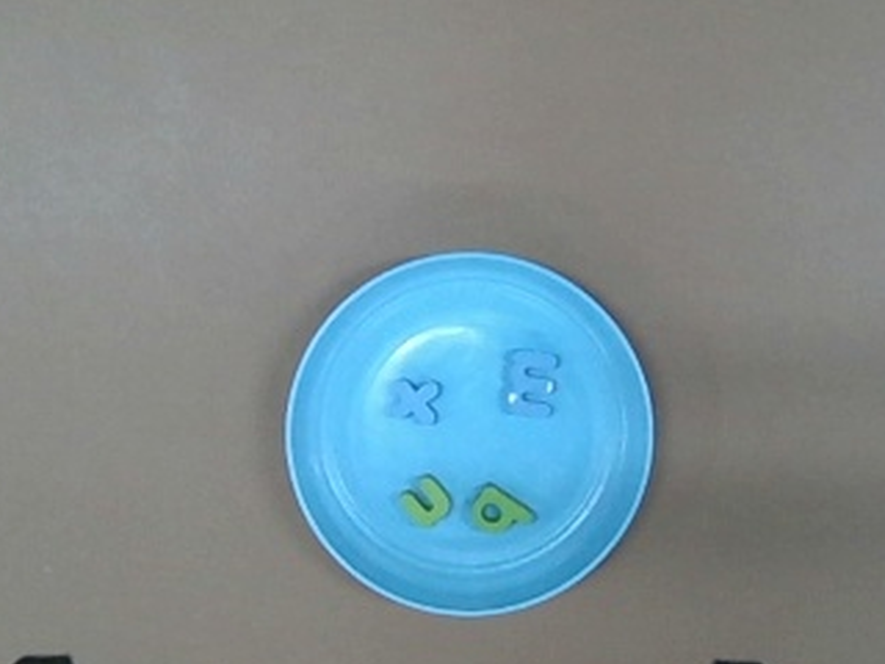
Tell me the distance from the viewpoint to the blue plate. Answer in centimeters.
60.3 centimeters

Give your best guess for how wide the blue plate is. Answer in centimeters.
19.8 centimeters

